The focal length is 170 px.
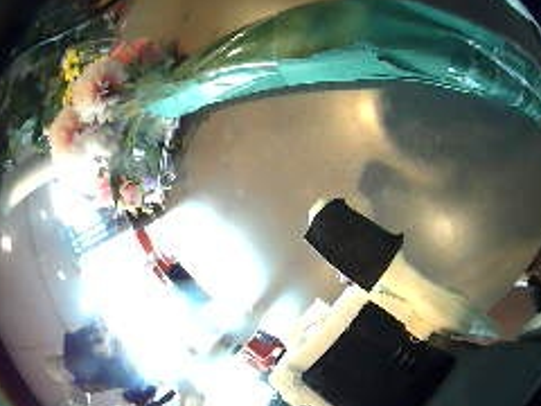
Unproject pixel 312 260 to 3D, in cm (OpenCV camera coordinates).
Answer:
(4.1, 5.8, 16.1)

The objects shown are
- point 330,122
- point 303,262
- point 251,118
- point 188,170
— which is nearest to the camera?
point 330,122

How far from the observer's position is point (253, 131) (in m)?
0.137

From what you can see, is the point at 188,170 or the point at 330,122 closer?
the point at 330,122

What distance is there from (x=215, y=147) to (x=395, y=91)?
0.166 metres

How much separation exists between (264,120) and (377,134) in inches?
3.26

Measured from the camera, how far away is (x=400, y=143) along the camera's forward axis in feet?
0.258

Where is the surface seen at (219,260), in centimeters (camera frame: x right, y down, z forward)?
(-9.4, 10.5, 29.9)

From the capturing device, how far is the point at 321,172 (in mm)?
118

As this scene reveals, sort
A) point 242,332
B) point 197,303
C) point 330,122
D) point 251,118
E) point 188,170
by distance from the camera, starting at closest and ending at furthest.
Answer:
point 330,122
point 251,118
point 188,170
point 242,332
point 197,303

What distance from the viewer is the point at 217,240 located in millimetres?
265

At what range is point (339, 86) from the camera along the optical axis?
0.085 meters

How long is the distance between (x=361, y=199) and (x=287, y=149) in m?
0.066

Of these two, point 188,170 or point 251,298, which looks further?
point 251,298

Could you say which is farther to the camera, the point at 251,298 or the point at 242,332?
the point at 242,332

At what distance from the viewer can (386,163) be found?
3.48 inches

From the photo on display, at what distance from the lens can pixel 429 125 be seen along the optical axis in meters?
0.064

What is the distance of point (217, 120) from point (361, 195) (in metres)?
0.147

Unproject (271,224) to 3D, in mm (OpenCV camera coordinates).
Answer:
(1, 22, 172)

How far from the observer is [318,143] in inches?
4.32

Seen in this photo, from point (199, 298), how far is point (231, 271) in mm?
990

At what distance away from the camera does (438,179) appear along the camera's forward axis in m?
0.071

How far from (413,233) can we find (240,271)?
24.9cm
